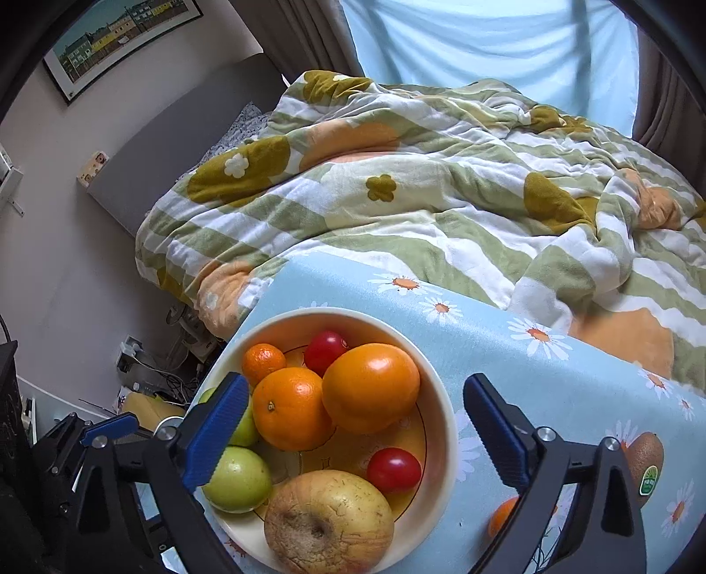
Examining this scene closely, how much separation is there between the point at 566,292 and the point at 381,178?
0.42m

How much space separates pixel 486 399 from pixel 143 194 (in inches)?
47.08

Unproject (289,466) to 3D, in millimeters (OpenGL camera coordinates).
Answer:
(-49, -125, -175)

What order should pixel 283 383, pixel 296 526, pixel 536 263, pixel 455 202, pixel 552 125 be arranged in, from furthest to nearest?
pixel 552 125, pixel 455 202, pixel 536 263, pixel 283 383, pixel 296 526

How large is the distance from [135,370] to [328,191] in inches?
48.23

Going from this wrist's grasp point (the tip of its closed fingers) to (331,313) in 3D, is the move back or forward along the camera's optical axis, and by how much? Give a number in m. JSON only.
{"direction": "forward", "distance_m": 0.066}

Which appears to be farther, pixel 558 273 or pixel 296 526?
pixel 558 273

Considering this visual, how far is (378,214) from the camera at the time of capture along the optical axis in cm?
54.7

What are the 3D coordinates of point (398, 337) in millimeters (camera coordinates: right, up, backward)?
(29, -23, -170)

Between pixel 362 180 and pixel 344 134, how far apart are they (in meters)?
0.17

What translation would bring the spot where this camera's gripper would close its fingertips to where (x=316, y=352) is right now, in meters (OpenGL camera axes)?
(-0.027, 0.000, -0.060)

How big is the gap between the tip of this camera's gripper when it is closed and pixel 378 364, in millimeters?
22

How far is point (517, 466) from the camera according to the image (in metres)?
0.06

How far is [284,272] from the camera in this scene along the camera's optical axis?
0.932 ft

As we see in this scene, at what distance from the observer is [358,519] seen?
0.323 feet

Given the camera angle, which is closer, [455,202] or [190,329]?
[455,202]

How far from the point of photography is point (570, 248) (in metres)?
0.29

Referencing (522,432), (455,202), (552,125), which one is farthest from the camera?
(552,125)

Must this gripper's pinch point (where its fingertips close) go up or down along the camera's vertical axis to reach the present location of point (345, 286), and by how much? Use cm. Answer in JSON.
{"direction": "up", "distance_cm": 5.0}

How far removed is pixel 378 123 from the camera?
0.57 m

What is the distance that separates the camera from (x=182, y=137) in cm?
80.9

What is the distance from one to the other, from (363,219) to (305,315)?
40.0 cm

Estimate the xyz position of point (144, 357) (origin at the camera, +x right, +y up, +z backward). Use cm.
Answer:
(-102.2, -27.2, -101.4)

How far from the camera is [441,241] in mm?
434

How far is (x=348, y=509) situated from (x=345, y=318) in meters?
0.12

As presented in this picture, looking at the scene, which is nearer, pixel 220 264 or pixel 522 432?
pixel 522 432

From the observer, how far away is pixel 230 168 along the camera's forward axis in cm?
65.2
